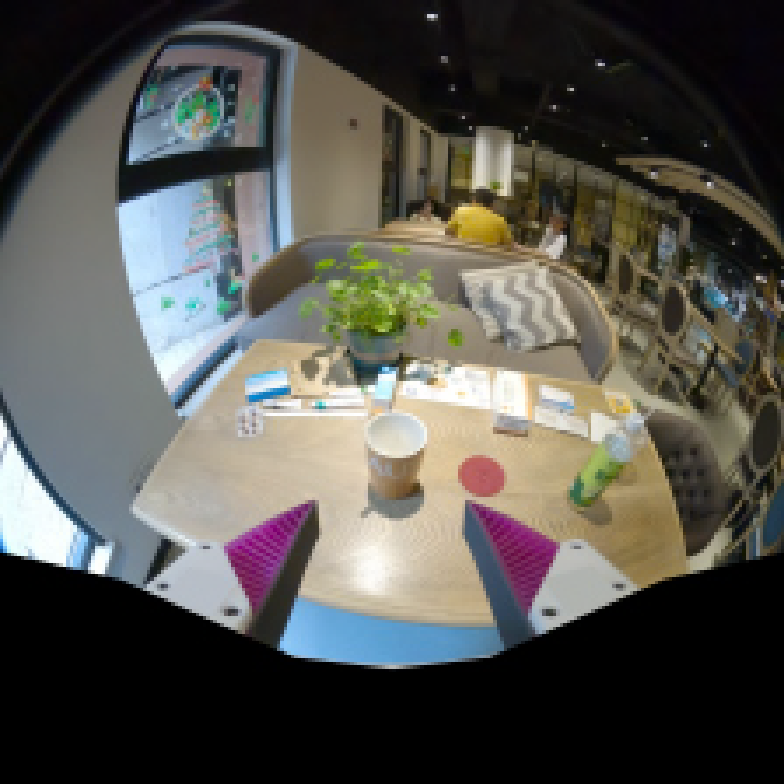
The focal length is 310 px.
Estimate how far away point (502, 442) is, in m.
0.595
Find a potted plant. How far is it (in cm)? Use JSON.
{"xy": [372, 302], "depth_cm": 63.7}
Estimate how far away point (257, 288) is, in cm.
133.8
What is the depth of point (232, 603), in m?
0.061
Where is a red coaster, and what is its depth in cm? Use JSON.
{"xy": [484, 477], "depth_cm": 52.6}
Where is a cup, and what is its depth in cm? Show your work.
Position in the image: (397, 442)
Edge pixels: (395, 414), (395, 498)
Size in the image = 498 - 414 = 84 px
Real size ≈ 13.5 cm
Depth = focal length · real size / size in the image = 310 · 13.5 / 84 = 49.8 cm
